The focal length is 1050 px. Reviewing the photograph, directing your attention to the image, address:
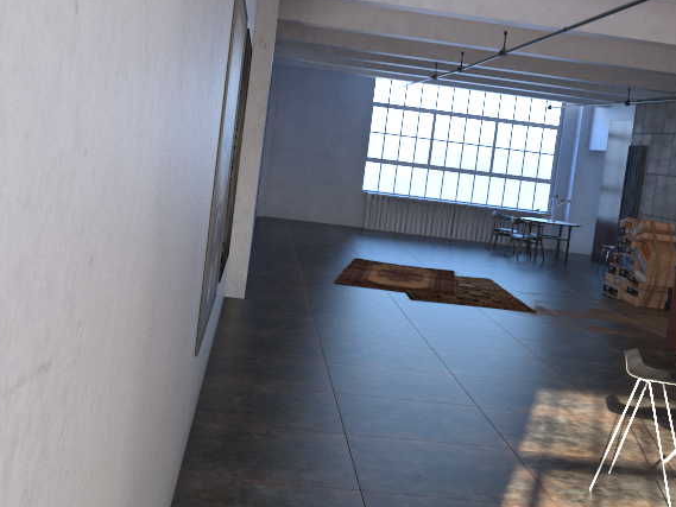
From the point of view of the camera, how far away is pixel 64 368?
154cm

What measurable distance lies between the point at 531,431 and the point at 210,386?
7.60 ft

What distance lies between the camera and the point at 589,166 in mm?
24869

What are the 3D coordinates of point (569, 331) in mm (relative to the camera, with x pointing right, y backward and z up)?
(2736, -12330, -925)

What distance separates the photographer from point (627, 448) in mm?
7250

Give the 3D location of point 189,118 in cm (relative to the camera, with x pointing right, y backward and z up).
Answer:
(-47, -338, 43)

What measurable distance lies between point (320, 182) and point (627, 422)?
56.7 ft

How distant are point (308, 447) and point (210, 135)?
2.36 metres

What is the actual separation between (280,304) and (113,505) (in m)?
9.38

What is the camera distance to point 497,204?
997 inches

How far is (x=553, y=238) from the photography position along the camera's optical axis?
74.0 feet

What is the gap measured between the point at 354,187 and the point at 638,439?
17745 millimetres

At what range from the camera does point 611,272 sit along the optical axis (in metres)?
17.2

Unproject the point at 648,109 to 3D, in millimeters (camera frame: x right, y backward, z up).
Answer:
(5444, -18192, 2525)

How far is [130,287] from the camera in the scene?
2257 millimetres

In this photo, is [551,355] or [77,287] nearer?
[77,287]

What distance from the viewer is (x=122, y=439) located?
2.49m

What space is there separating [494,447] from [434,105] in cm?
1874

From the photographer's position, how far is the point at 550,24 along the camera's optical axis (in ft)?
38.5

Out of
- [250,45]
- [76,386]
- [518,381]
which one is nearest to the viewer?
[76,386]

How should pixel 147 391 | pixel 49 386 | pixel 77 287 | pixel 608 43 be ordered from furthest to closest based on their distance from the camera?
pixel 608 43 > pixel 147 391 > pixel 77 287 > pixel 49 386

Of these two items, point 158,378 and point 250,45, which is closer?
point 158,378
